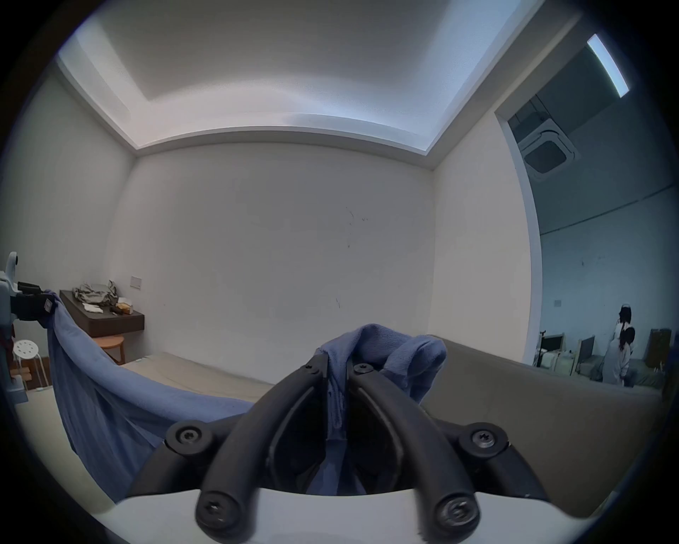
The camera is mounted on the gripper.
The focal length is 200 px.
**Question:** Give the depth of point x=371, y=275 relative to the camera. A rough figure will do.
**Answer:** 1.4 m.

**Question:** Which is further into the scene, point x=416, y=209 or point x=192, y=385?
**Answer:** Point x=416, y=209 is more distant.

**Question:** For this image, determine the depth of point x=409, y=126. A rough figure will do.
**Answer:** Roughly 1.4 m.

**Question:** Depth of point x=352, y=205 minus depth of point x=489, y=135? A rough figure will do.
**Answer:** 0.6 m.

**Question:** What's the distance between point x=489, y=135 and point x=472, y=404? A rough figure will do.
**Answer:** approx 1.5 m

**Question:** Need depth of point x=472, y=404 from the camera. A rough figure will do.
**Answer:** Depth: 0.7 m.

